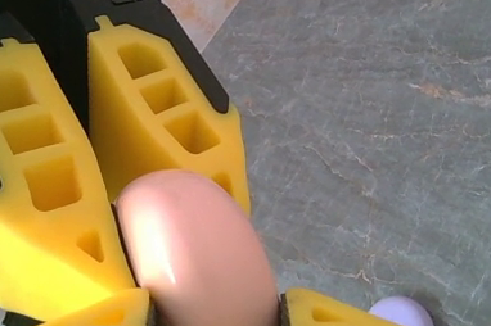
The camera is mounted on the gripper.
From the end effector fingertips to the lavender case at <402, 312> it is 11.3in.
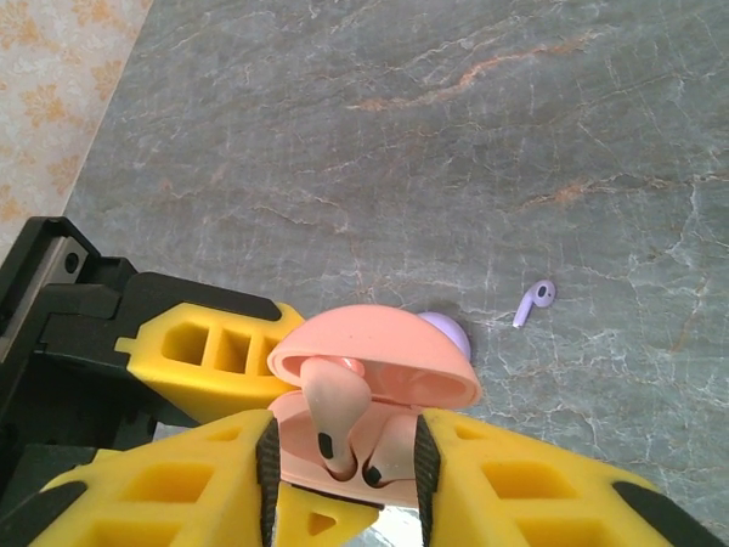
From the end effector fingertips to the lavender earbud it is 8.1in.
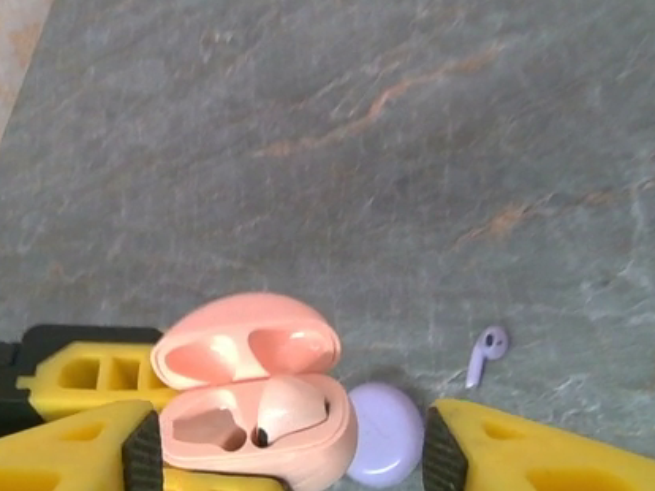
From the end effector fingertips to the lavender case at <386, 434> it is 9.0in.
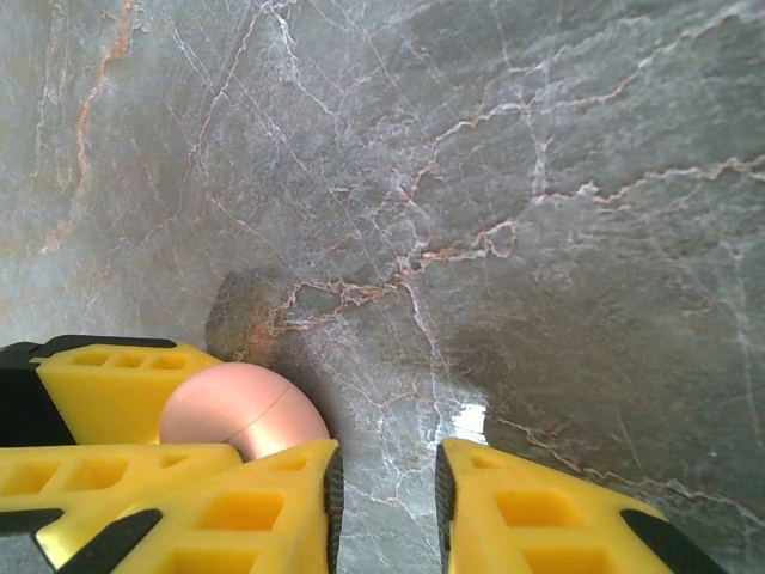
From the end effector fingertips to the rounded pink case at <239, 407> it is 1.7in.
